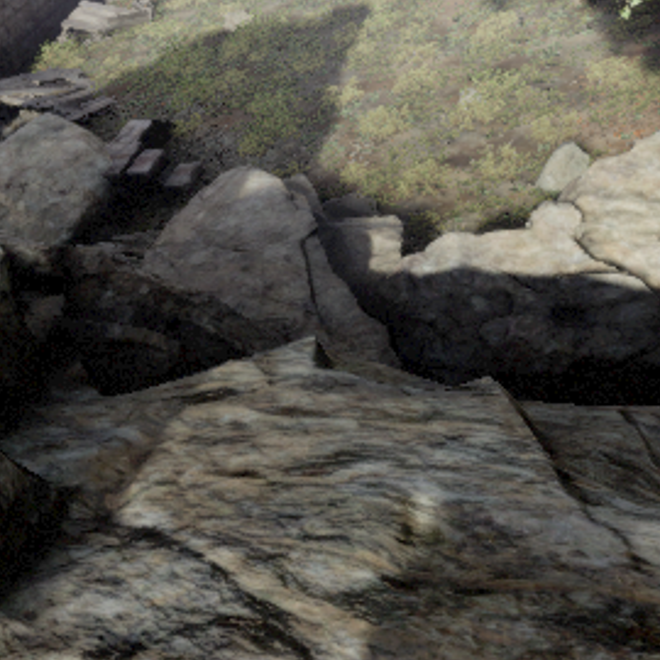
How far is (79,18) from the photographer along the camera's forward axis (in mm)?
26573

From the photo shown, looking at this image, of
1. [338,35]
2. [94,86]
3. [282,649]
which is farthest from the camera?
[94,86]

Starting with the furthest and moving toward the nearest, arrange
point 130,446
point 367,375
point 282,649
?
1. point 367,375
2. point 130,446
3. point 282,649

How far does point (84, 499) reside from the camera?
4223 millimetres

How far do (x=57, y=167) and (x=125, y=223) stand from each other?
2.06 metres

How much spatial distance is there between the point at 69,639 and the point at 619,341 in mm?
7291

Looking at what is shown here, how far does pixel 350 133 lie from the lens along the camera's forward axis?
1665cm

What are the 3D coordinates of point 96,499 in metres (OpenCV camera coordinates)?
(-1.25, 0.88, 4.22)

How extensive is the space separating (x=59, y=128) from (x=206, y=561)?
16.2 m

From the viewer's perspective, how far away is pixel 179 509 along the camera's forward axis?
3.91 m

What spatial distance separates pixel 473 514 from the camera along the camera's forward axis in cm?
350

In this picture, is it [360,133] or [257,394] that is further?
[360,133]

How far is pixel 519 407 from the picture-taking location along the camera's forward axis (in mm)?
4954

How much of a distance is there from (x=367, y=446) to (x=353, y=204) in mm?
10731

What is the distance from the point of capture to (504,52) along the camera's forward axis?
17328mm

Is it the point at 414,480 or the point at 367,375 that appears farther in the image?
the point at 367,375

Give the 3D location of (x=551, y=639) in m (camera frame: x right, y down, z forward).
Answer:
(0.67, 0.94, 2.81)

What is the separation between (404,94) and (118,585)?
1534cm

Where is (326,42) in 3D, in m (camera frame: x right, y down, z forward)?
(-0.10, -7.86, 20.49)

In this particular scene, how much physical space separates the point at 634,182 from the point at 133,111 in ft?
49.3

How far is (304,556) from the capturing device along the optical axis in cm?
335

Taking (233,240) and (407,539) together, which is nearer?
(407,539)

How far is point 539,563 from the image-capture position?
3.19 m
